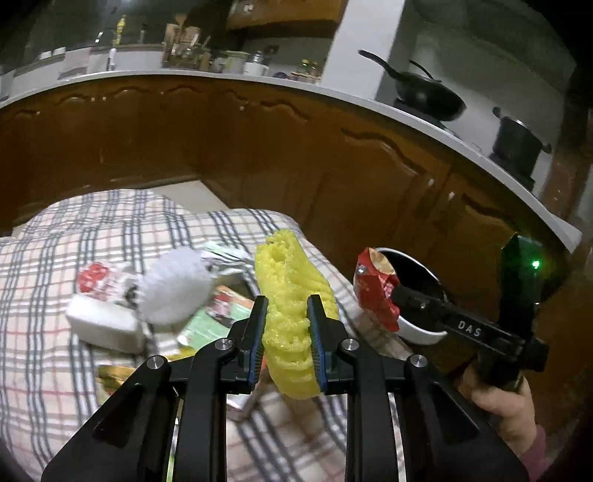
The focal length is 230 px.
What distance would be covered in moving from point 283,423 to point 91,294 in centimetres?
22.1

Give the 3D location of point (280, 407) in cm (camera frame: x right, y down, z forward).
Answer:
(-0.5, 15.2, 17.6)

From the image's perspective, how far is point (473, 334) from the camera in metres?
0.111

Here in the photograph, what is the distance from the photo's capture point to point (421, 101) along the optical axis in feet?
2.039

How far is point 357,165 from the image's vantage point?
2.275ft

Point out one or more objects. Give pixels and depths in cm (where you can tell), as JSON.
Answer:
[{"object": "white foam ball", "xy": [174, 289], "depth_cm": 19.7}, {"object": "yellow foam net", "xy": [292, 296]}, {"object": "wrapper", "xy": [374, 292], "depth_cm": 20.2}, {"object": "white box", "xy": [103, 322], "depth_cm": 14.6}, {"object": "checked cloth", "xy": [55, 267]}, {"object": "green leaflet", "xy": [215, 318], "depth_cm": 21.1}]

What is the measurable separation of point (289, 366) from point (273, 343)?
0.014m

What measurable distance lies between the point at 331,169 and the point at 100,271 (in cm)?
74.4

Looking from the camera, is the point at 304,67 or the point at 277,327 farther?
the point at 304,67

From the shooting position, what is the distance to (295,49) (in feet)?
4.038

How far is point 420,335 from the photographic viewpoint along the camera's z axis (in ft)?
0.842

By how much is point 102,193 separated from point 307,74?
1.268m

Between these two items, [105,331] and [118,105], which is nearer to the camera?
[105,331]

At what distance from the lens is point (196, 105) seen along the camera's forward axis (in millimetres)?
1148

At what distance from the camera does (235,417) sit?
0.520 feet

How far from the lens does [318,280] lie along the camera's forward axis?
5.01 inches

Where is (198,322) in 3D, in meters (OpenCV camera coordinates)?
(-0.083, 0.074, 0.200)

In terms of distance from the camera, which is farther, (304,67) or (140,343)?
(304,67)
